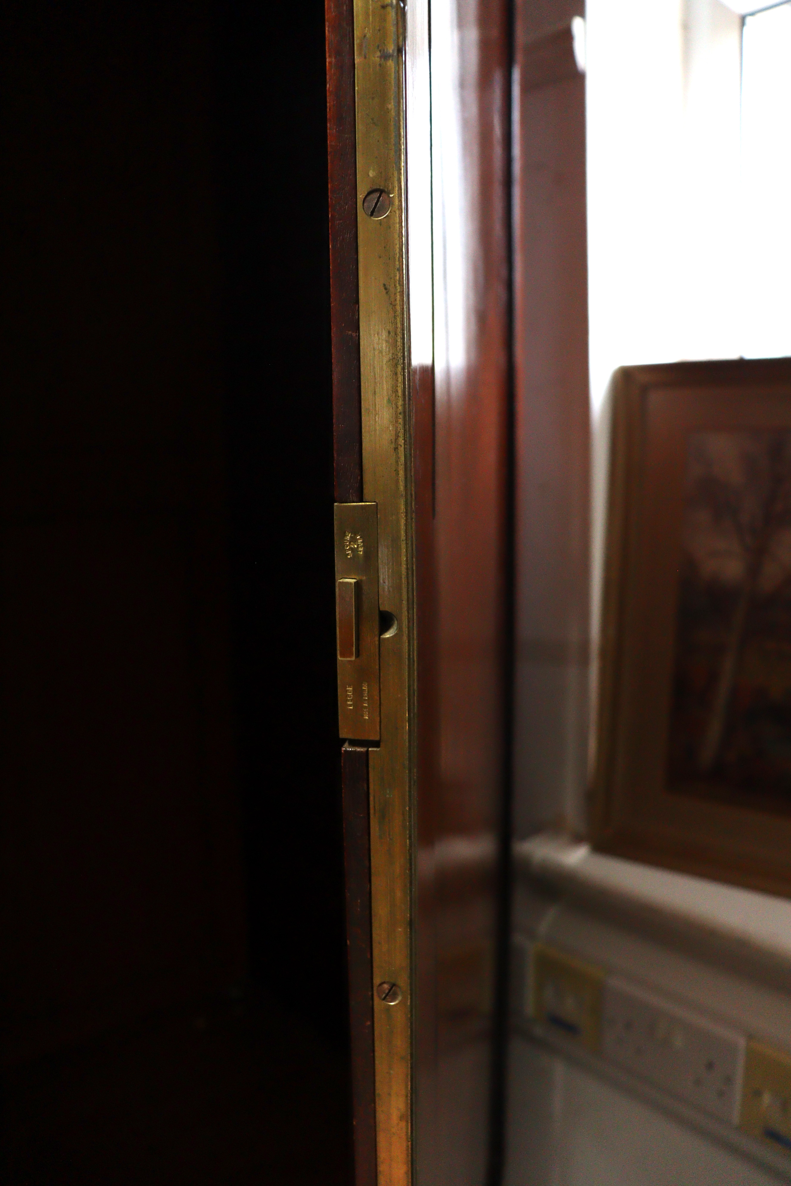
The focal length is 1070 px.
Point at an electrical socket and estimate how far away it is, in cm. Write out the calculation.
Location: (672, 1048)
Edge pixels: (602, 1001), (740, 1094)
Apparent span = √((740 - 602)² + (1094 - 1001)²) = 166 px
Real span ≈ 13.8 cm
Distance = focal length × real span / apparent span = 1070 × 13.8 / 166 = 89.0 cm
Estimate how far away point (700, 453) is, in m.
0.874
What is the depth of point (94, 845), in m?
1.132
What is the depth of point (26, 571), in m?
1.068
